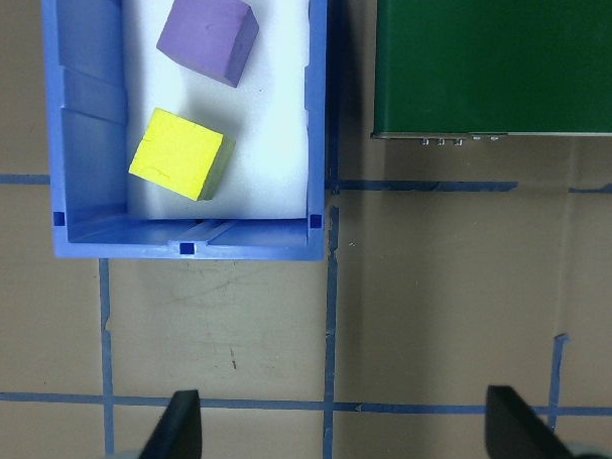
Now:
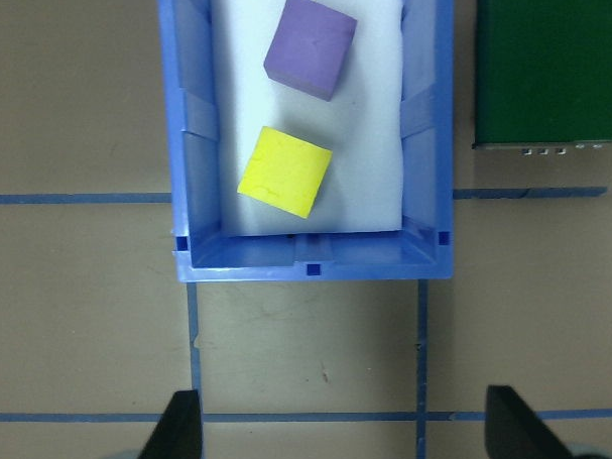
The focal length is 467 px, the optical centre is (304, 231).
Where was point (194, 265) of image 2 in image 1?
[71, 240]
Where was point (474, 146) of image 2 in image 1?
[372, 135]
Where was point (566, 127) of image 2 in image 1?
[458, 120]
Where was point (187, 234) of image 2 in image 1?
[64, 210]
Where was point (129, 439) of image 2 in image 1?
[41, 418]
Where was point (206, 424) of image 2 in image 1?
[116, 406]
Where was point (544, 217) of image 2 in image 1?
[453, 212]
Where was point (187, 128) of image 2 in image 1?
[68, 106]
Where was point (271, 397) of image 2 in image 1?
[181, 382]
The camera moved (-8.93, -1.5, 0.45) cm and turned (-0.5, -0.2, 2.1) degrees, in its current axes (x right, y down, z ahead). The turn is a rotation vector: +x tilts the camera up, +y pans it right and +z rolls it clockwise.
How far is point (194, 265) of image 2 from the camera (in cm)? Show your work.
In image 1: (71, 240)
Lens distortion: small
Corrected for the turn = (71, 240) rotated by (0.5, 0.2, -2.1) degrees = (73, 244)
Parallax in x = 73 − 194 = -121 px
Pixels from centre = 73 − 304 = -231 px
Depth = (focal length × move right − pixels from centre × move ahead) / parallax = (467 × (-8.93) − (-231) × 0.45) / (-121) = (-4170.31 − (-103.95)) / (-121) = -4066.36 / (-121) = 33.6 cm
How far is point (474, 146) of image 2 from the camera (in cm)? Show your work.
In image 1: (372, 135)
Lens distortion: small
Corrected for the turn = (372, 135) rotated by (0.5, 0.2, -2.1) degrees = (370, 128)
Parallax in x = 370 − 474 = -104 px
Pixels from centre = 370 − 304 = 66 px
Depth = (focal length × move right − pixels from centre × move ahead) / parallax = (467 × (-8.93) − 66 × 0.45) / (-104) = (-4170.31 − 29.7) / (-104) = -4200.01 / (-104) = 40.4 cm
